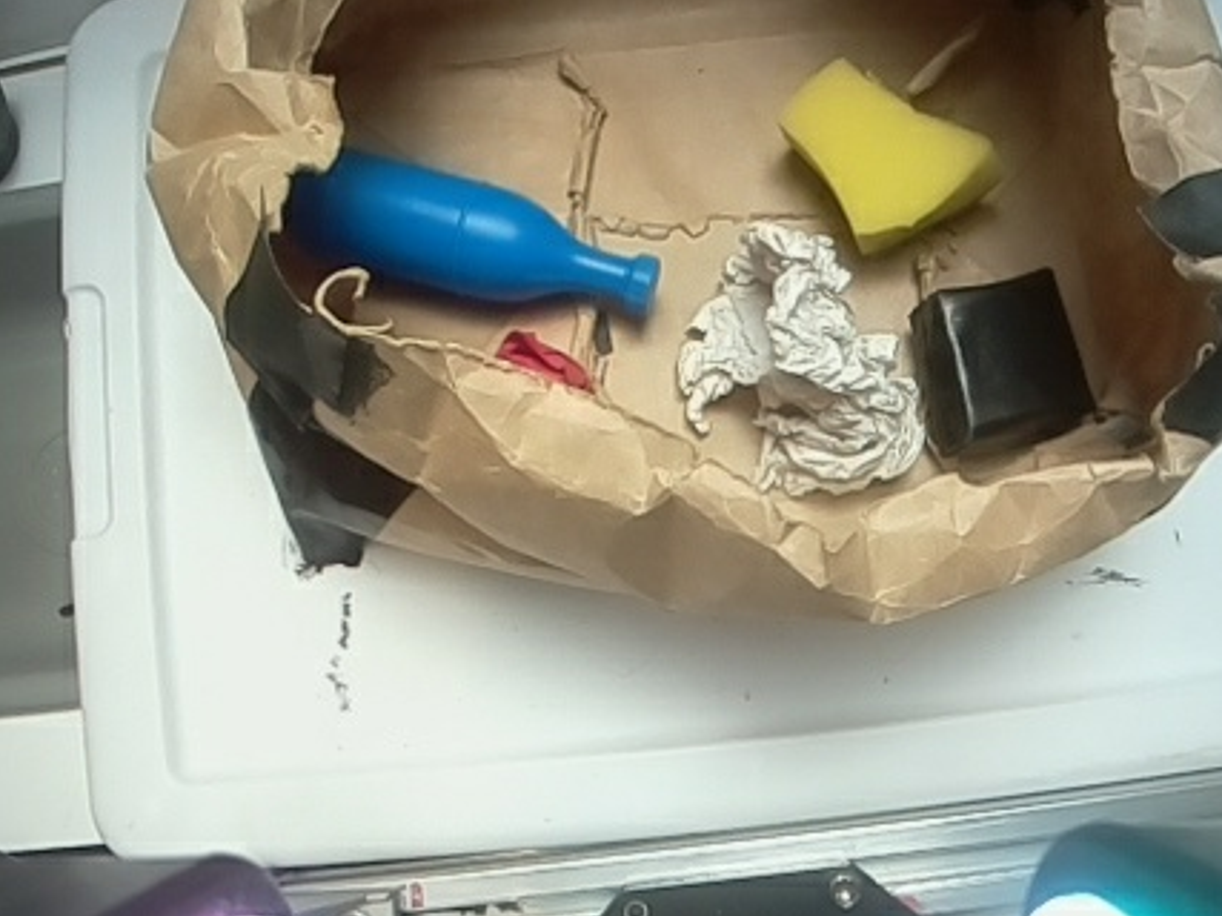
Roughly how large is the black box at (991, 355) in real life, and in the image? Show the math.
True size ~ 5.0 cm
Opposite edges: (970, 286), (1020, 450)
Size in the image = sqrt((1020 - 970)**2 + (450 - 286)**2) = 171 px
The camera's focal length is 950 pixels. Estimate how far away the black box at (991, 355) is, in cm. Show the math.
Depth = focal length * true size / size in the image = 950 * 5.0 / 171 = 27.8 cm
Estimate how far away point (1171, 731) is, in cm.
27.9
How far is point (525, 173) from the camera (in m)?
0.295
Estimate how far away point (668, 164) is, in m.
0.294
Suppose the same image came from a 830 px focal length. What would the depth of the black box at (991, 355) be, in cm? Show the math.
Depth = focal length * true size / size in the image = 830 * 5.0 / 171 = 24.3 cm
